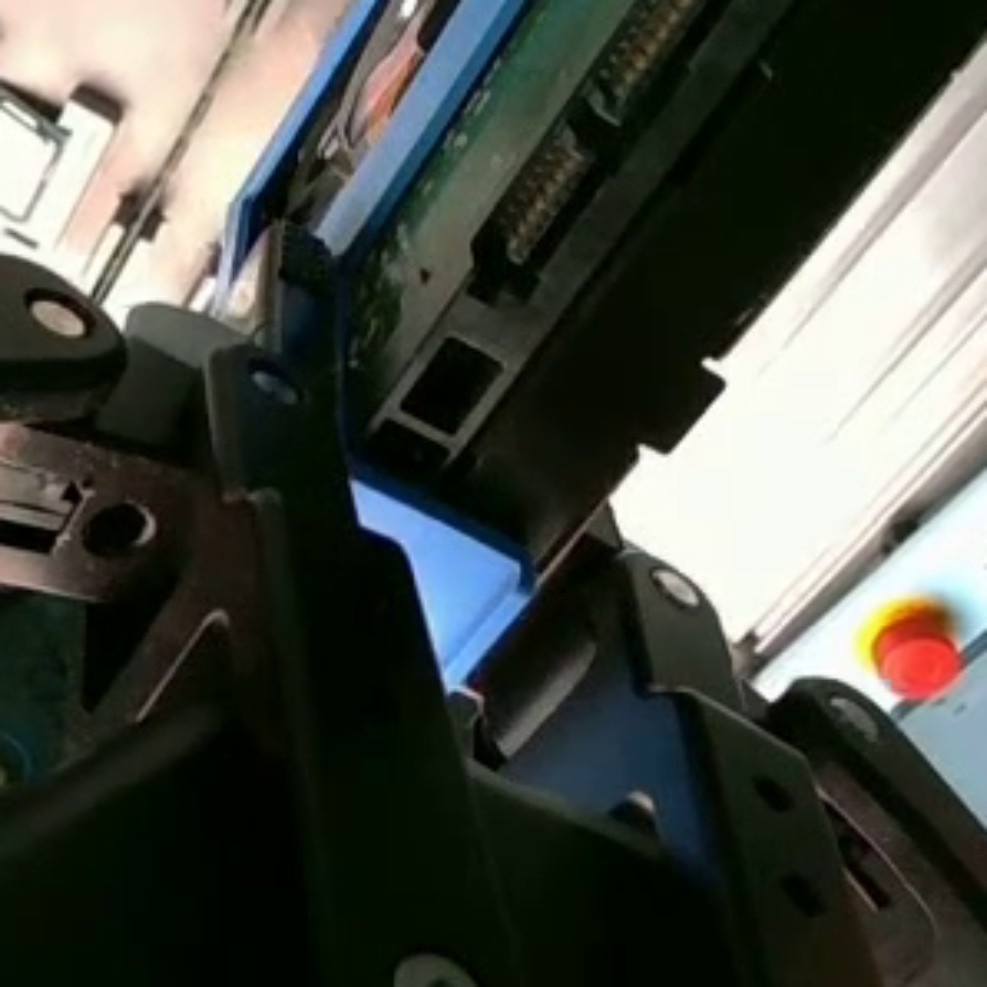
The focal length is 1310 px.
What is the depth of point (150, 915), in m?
0.07
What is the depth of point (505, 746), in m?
0.13
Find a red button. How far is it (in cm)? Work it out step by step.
Pixel: (915, 650)
Edges: (897, 617), (935, 694)
Size in pixels = sqrt((935 - 897)^2 + (694 - 617)^2) = 86 px
Physical size: about 3.2 cm
Depth = focal length * physical size / size in pixels = 1310 * 3.2 / 86 = 48.7 cm
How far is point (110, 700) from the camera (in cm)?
10.8
